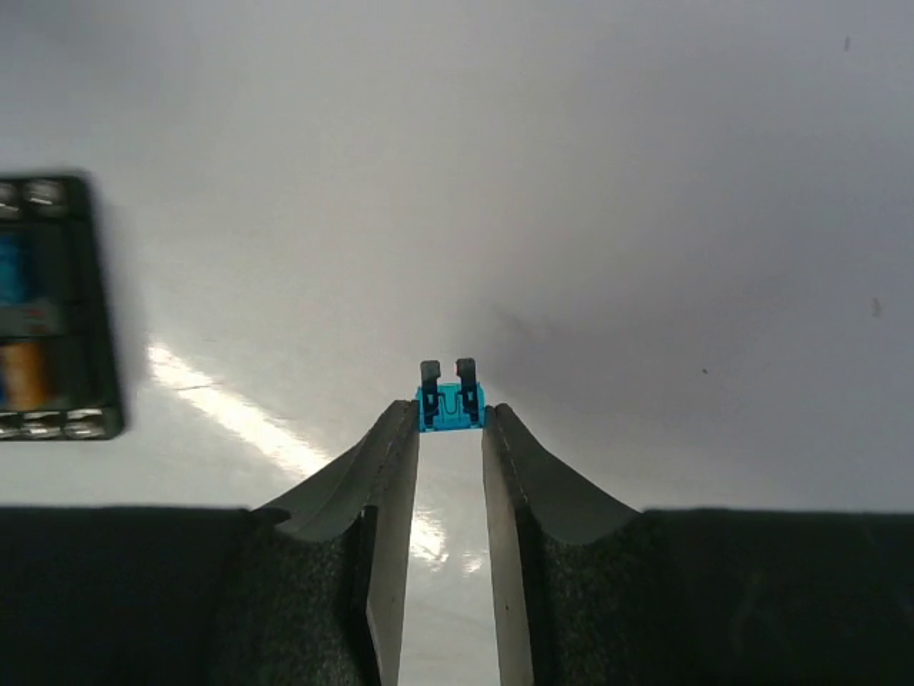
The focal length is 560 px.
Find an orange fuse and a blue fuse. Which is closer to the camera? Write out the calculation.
Orange fuse: pixel (26, 385), depth: about 16.4 cm
Blue fuse: pixel (449, 406), depth: about 13.7 cm
Depths: 13.7 < 16.4
Closer: blue fuse
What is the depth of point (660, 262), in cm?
16.2
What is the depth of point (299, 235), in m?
0.169
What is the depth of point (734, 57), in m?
0.149
